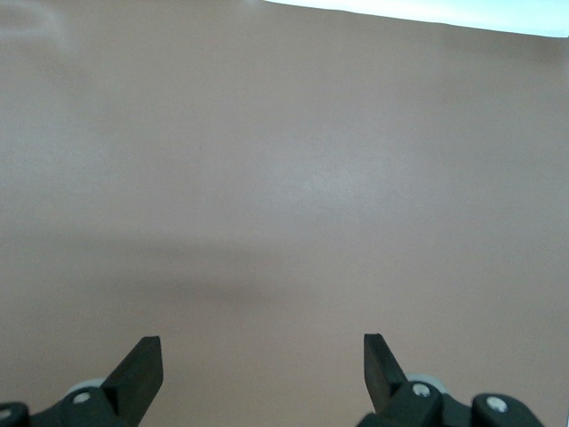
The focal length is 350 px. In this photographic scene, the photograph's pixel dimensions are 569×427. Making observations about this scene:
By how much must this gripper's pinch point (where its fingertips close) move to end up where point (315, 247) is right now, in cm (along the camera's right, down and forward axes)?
(6.4, 0.2, 48.7)

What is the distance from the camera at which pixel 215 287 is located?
2.122ft

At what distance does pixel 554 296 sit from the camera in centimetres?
66.5

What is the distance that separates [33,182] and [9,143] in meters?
0.08

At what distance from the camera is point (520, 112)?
65.5cm

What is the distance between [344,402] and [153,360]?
24.40 inches

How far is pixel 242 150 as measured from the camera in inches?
25.27

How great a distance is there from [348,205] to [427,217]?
15.4 cm

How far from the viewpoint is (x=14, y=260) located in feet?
2.08

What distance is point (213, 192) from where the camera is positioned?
0.64 m

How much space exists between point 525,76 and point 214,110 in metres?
0.60

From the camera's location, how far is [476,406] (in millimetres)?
97

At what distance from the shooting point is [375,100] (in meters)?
0.65

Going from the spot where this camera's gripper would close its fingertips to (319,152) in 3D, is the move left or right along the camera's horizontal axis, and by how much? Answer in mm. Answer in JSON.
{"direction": "right", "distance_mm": 73}

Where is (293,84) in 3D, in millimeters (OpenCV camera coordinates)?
(13, -245, 642)

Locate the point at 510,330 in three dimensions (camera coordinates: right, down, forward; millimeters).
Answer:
(437, 225, 664)

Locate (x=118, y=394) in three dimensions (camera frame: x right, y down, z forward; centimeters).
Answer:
(-5.6, 6.0, 11.4)

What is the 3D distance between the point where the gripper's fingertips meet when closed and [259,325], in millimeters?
511

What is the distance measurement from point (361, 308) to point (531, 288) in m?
0.34

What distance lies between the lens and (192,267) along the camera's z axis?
64.4 centimetres

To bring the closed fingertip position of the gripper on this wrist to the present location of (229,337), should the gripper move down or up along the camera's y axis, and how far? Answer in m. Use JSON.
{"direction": "down", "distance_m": 0.173}

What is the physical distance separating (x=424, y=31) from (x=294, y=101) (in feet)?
0.93
